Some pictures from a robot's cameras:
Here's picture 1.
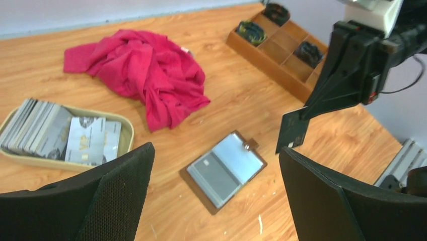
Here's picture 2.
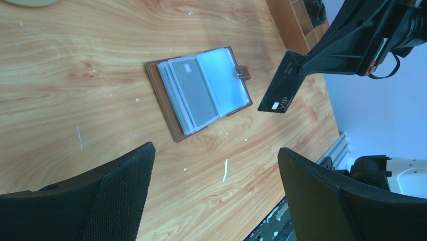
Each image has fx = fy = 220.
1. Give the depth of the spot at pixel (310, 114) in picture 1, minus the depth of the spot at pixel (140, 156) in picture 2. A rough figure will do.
18 centimeters
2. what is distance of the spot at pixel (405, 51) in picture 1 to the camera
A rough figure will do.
26 centimeters
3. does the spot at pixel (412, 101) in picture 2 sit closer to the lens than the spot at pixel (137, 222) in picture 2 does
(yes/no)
No
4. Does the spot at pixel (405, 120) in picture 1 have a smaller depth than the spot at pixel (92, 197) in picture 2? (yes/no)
No
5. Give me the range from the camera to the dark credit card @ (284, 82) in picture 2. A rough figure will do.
28 centimeters
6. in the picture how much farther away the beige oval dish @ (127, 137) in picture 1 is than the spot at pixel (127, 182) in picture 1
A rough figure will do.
29 centimeters
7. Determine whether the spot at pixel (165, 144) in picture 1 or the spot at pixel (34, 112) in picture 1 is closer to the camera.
The spot at pixel (34, 112) in picture 1
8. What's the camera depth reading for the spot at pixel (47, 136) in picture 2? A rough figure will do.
18 centimeters
